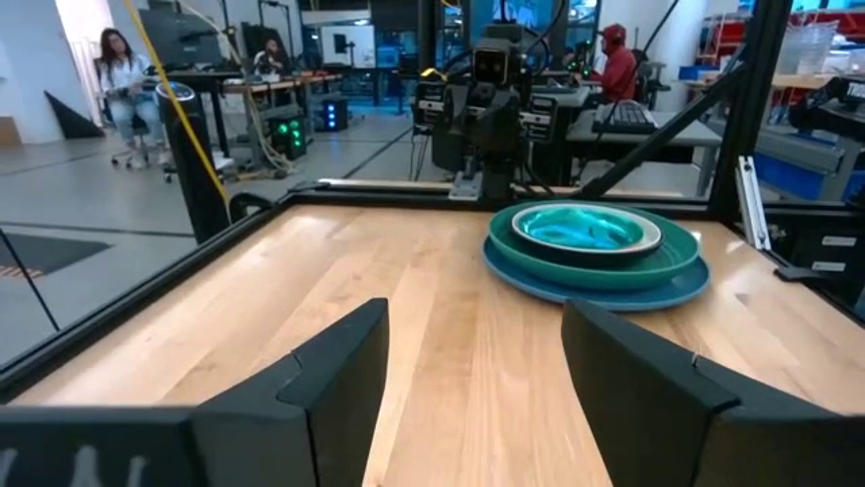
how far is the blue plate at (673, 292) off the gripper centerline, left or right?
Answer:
23.9 centimeters to the right
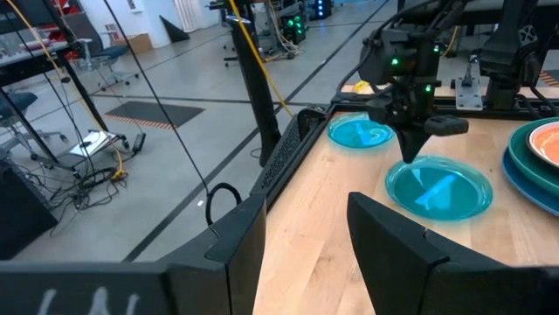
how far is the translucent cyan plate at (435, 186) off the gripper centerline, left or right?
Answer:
24.8 centimeters to the right
